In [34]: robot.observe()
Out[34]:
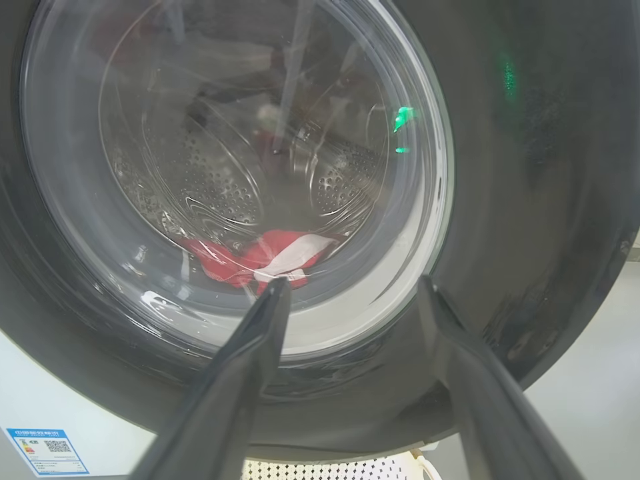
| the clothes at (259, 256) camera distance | 39 centimetres |
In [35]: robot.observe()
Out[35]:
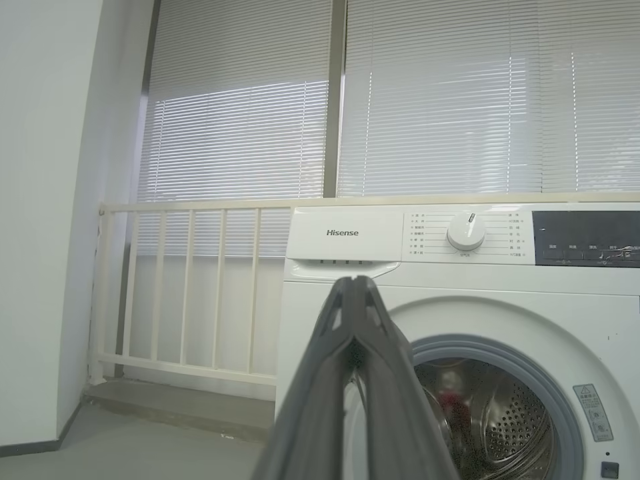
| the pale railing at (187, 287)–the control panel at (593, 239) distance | 158 centimetres |
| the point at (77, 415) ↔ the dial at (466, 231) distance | 197 centimetres |
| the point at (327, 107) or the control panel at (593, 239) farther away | the point at (327, 107) |
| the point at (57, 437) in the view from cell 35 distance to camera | 136 centimetres |
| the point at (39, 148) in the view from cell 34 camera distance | 28 centimetres |
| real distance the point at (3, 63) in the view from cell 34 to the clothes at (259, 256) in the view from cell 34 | 26 centimetres |
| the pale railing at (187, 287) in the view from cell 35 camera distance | 160 centimetres |
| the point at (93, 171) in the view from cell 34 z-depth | 32 centimetres |
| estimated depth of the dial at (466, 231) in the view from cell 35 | 46 centimetres |
